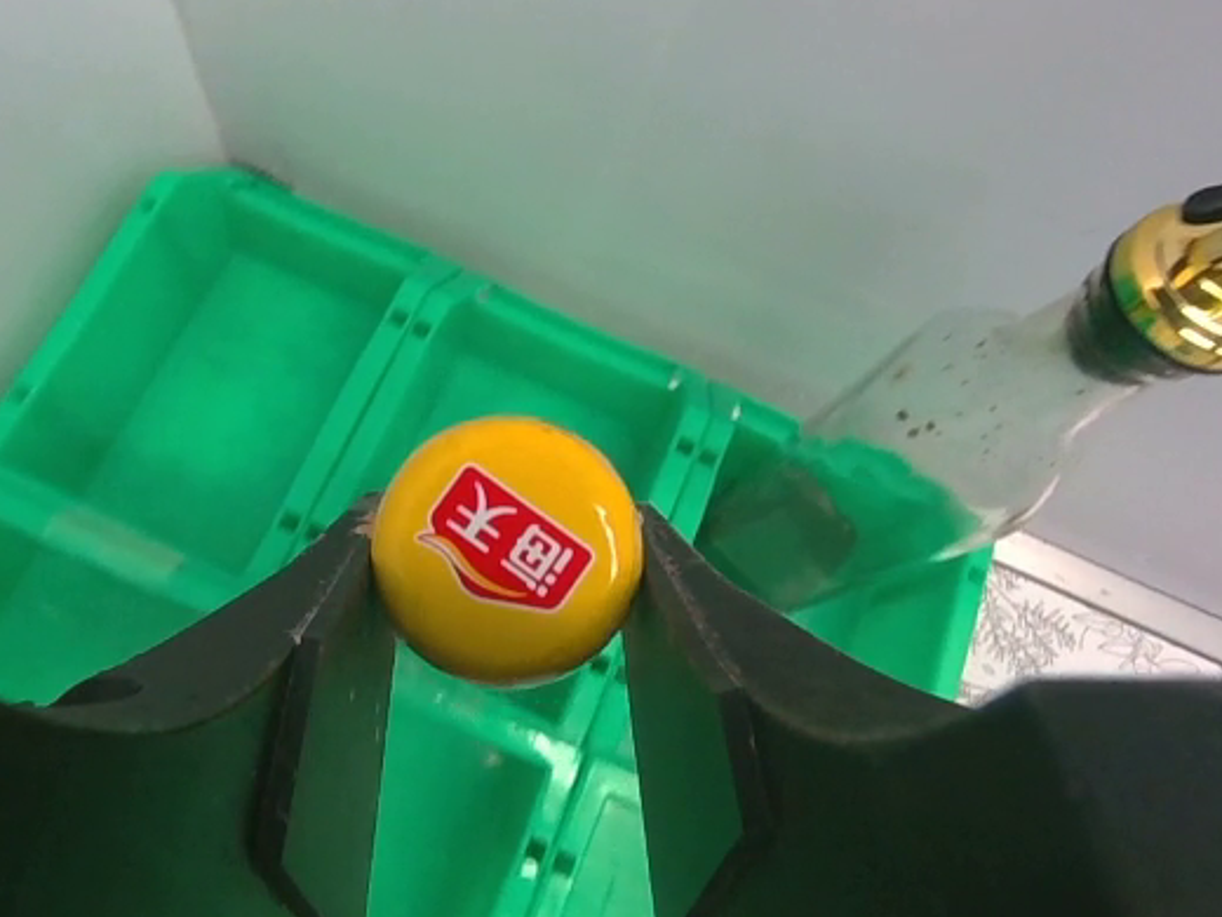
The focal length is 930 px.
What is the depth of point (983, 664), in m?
0.42
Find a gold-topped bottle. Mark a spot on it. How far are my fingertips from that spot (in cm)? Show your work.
Where the fingertips would meet: at (508, 522), depth ≈ 14.9 cm
Gold-topped bottle: at (941, 450), depth ≈ 23.7 cm
Forward = object depth - fingertip depth = 23.7 - 14.9 = 8.8 cm
Right of the fingertips ≈ 11.1 cm
Down from the fingertips ≈ -0.8 cm
Distance = √(forward² + right² + down²) = √(8.8² + 11.1² + (-0.8)²) = 14.2 cm
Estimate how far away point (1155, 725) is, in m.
0.03
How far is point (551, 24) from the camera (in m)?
0.30
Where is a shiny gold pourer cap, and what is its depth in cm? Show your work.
Location: (1197, 273)
Edges: (1197, 193), (1197, 370)
Apparent size = 370 - 193 = 177 px
True size ≈ 3.4 cm
Depth = focal length · true size / apparent size = 930 · 3.4 / 177 = 17.9 cm
